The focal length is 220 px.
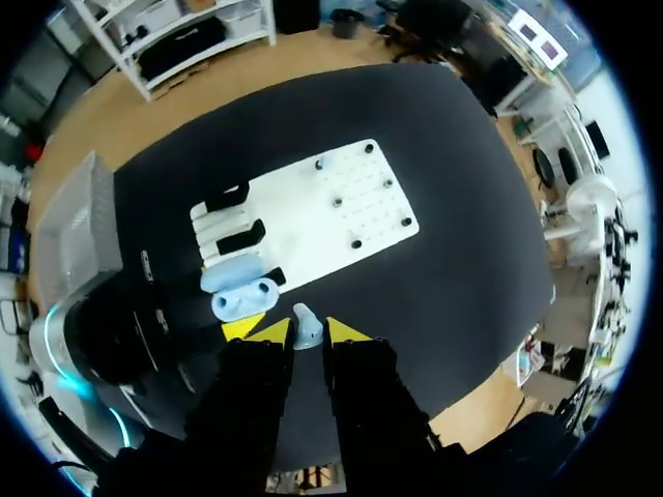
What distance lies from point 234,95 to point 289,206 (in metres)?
1.373

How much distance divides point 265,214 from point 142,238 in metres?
0.221

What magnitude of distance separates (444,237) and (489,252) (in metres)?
0.107

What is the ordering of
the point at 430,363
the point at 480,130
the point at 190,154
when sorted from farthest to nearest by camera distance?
the point at 480,130 > the point at 190,154 > the point at 430,363

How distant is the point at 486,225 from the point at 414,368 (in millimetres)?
267

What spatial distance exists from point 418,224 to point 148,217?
0.424 meters

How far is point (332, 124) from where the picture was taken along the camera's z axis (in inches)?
12.30

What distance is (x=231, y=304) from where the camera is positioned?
0.143 m

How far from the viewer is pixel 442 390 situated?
0.261 m

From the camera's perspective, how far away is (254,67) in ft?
3.921

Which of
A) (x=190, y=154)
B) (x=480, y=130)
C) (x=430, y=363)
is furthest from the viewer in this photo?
(x=480, y=130)

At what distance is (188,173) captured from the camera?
0.294 metres

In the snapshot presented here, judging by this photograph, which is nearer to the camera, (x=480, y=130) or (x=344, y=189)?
(x=344, y=189)

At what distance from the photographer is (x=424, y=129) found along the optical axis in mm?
320

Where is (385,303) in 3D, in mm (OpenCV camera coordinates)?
(92, 84, 279)

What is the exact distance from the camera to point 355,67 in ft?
1.113

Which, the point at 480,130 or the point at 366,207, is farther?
the point at 480,130

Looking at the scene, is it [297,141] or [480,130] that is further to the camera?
[480,130]

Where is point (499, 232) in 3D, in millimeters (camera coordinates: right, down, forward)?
(335, -17, 300)

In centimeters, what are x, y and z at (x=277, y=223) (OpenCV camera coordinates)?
(-5.2, -2.5, 28.3)

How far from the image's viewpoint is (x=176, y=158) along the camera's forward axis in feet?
0.978

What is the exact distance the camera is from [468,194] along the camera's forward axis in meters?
0.306

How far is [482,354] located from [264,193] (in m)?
0.454
